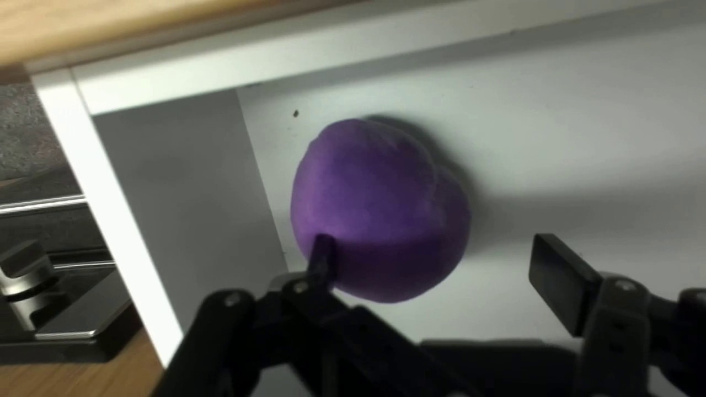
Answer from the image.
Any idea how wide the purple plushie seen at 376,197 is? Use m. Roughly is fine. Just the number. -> 0.05
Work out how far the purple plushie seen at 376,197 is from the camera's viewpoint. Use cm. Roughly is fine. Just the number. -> 15
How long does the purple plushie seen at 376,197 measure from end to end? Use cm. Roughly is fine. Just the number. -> 8
